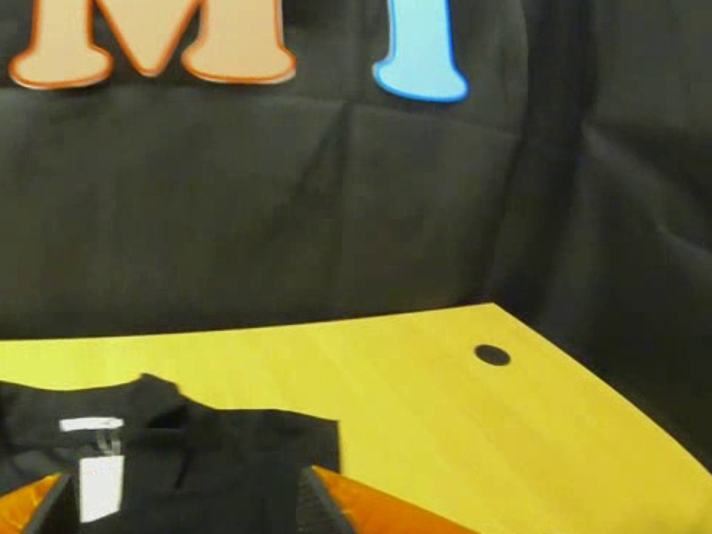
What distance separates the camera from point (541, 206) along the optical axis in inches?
28.49

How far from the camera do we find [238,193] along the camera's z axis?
560 millimetres

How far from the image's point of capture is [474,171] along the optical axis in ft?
2.35

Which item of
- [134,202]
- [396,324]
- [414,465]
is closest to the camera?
[414,465]

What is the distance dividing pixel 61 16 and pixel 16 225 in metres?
0.29

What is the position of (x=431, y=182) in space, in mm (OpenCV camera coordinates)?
(123, -144, 698)

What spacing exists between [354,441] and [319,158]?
1.300 ft

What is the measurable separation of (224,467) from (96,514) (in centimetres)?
10.8

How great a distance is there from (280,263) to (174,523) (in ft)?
1.42

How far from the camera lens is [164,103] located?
0.47 meters

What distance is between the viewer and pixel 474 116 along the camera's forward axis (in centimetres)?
68.7

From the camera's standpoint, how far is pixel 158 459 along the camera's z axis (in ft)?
1.01

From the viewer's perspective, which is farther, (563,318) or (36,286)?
(563,318)

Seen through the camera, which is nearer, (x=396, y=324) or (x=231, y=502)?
(x=231, y=502)

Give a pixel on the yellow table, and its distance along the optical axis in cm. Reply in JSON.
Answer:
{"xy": [485, 437], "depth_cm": 44.4}

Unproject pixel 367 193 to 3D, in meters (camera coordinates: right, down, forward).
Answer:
(0.020, -0.116, 0.654)

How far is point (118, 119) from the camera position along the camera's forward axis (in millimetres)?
448

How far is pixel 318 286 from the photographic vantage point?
67.9 centimetres
